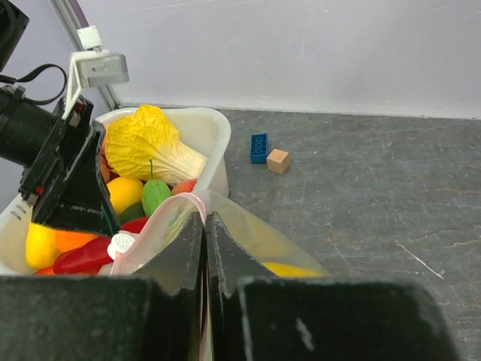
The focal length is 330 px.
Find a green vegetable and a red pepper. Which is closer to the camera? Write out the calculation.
Green vegetable: pixel (155, 193), depth ≈ 45.4 cm
Red pepper: pixel (77, 261), depth ≈ 40.1 cm
Compare the depths: 40.1 < 45.4
Answer: red pepper
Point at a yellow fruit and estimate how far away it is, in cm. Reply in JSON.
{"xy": [124, 187], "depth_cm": 51.3}
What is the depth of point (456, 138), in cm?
54.6
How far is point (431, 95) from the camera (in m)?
0.593
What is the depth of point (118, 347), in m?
0.030
